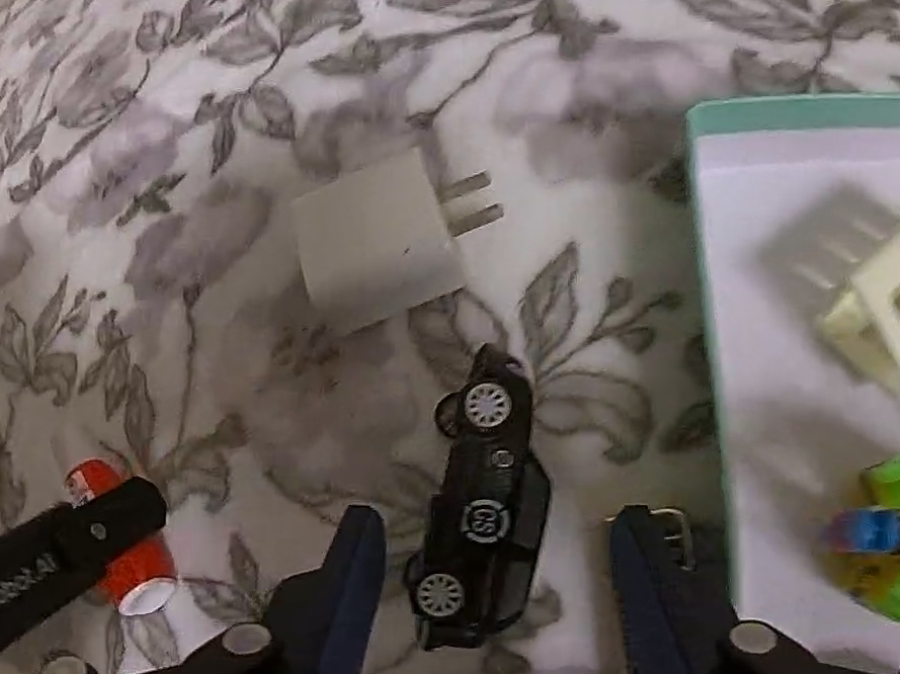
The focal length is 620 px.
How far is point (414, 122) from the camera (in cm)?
20.3
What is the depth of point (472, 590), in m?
0.130
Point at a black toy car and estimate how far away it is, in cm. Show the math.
Location: (469, 583)
Opposite edges: (439, 493), (547, 514)
Size in pixels = sqrt((547 - 439)**2 + (514 - 493)**2) = 110 px
True size ~ 2.5 cm
Depth = focal length * true size / size in pixels = 620 * 2.5 / 110 = 14.1 cm
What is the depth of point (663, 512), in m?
0.140
